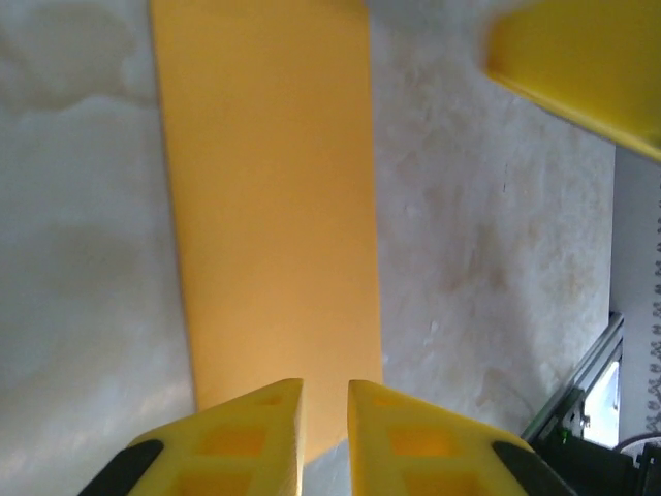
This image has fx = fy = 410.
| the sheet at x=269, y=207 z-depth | 6 inches |
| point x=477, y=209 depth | 10 inches |
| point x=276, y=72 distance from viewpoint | 6 inches |
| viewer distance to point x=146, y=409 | 5 inches |
